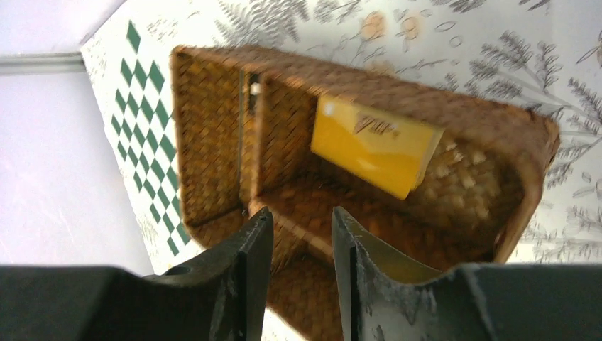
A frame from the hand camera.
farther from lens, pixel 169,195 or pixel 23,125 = pixel 23,125
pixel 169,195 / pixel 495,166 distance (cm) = 48.7
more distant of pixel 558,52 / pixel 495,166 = pixel 495,166
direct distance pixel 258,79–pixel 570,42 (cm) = 16.4
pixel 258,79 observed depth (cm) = 18.8
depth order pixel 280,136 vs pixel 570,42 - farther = pixel 280,136
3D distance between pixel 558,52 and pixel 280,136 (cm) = 16.4
